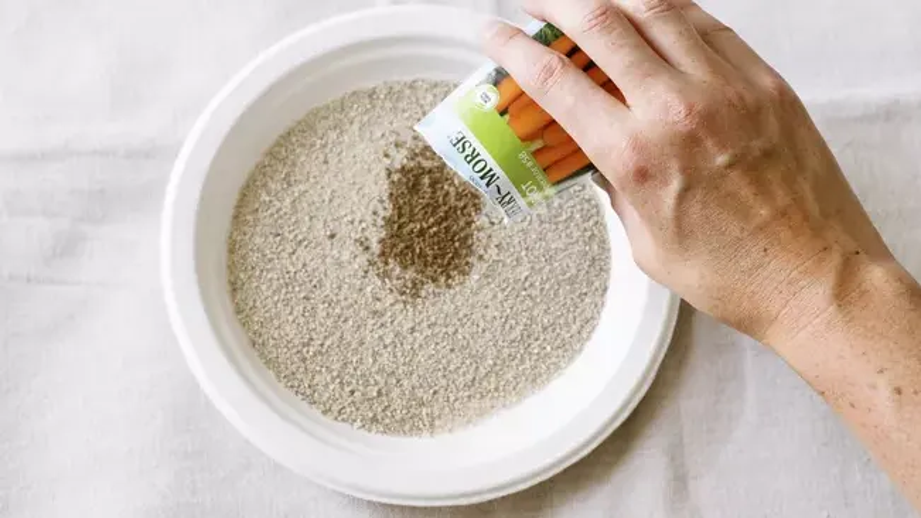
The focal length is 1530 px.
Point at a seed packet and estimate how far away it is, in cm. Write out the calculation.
Position in the image: (510, 133)
Endpoints: (480, 190), (563, 34)
Size in the image = √((563 − 480)² + (190 − 34)²) = 177 px
Physical size ≈ 8.2 cm
Distance = focal length × physical size ÷ size in the image = 1530 × 8.2 ÷ 177 = 70.9 cm
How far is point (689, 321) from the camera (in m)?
0.858
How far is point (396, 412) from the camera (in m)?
0.839
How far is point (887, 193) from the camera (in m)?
0.882
